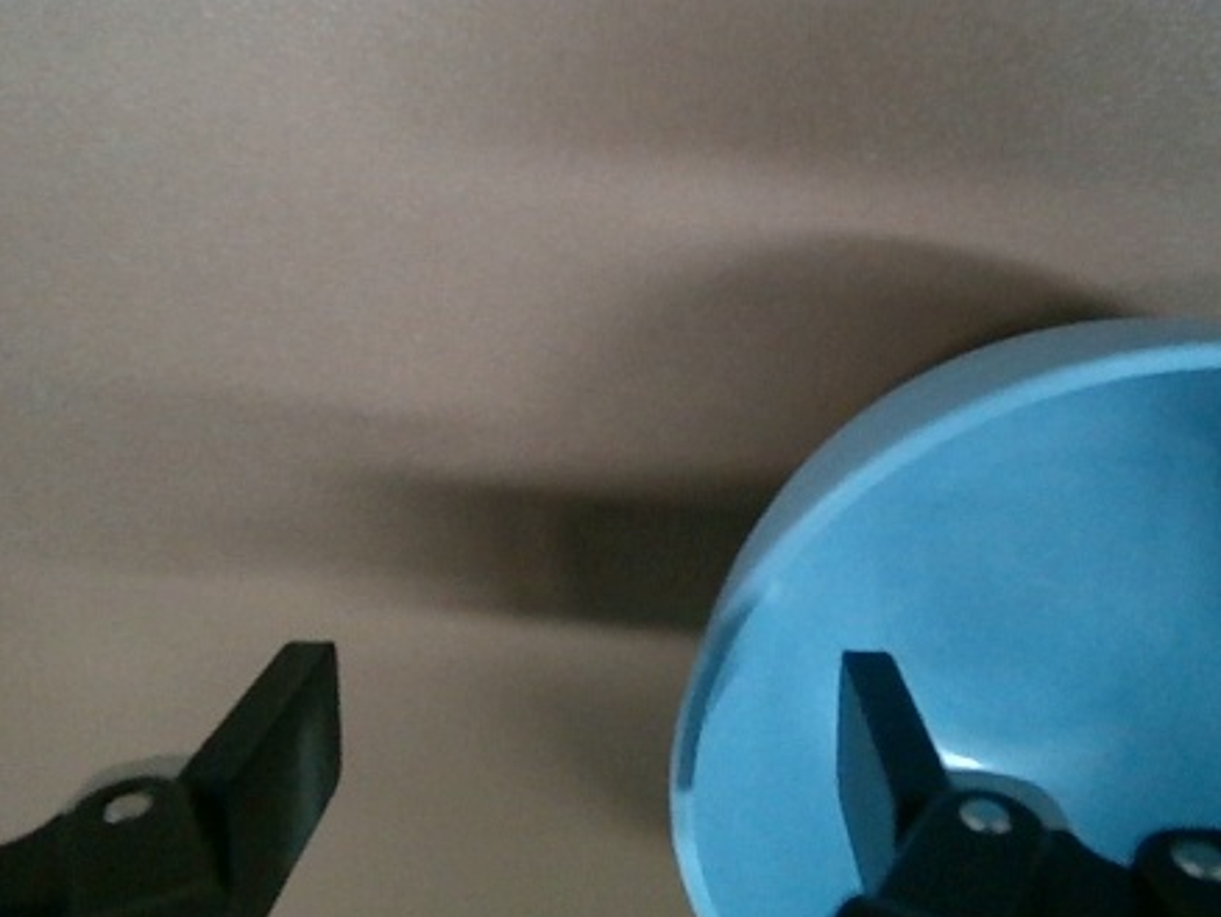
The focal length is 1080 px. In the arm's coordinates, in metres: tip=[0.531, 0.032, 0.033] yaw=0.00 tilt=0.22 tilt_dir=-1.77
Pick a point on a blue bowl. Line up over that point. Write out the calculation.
Blue bowl: pixel (1180, 586)
Going straight down, the gripper lands at: (609, 584)
Offset right in the image ~ 0.103 m
Offset up in the image ~ 0.004 m
Image right, in the arm's axes = (cos(yaw), sin(yaw)) = (cos(0.00), sin(0.00)) = (1.000, 0.000)
Image up, in the arm's axes = (-sin(yaw), cos(yaw)) = (0.000, 1.000)
Move = offset right * image right + offset up * image up = 0.103 * (1.000, 0.000) + 0.004 * (0.000, 1.000) = (0.103, 0.004) m
Goal = tip + move = (0.531, 0.032) + (0.103, 0.004) = (0.634, 0.036) m
Length of the move = sqrt(0.103**2 + 0.004**2) = 0.103 m
Lined up before the move (within 0.02 m)? 0.103 >= 0.02, so no
